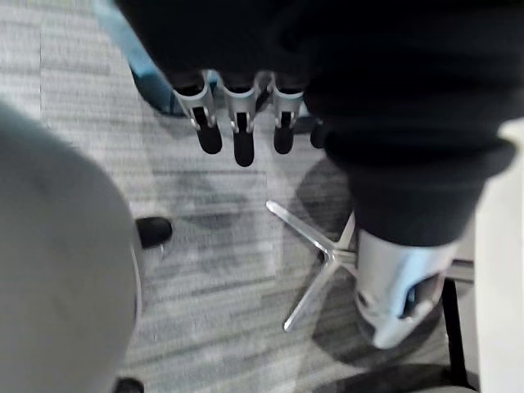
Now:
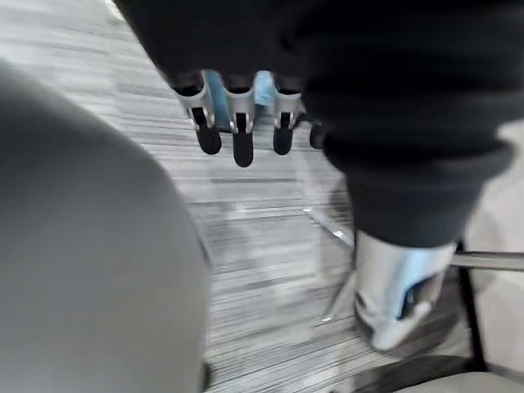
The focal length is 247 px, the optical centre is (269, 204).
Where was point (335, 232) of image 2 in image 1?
[300, 229]
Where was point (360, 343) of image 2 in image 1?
[322, 354]
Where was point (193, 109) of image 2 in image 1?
on the gripper
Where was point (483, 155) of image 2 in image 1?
on the gripper
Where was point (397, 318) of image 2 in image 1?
on the gripper
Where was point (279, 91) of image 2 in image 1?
on the gripper
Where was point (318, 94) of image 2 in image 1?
on the gripper
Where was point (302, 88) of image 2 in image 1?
on the gripper
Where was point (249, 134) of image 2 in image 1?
on the gripper
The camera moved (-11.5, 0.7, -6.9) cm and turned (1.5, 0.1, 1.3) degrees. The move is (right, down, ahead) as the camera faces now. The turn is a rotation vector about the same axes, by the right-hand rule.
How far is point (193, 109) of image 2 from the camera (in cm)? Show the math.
In image 1: it moves with the camera, so can't triangulate
Depth by eye ≈ 12.8 cm
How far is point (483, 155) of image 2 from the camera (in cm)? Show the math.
In image 1: it moves with the camera, so can't triangulate
Depth by eye ≈ 4.8 cm
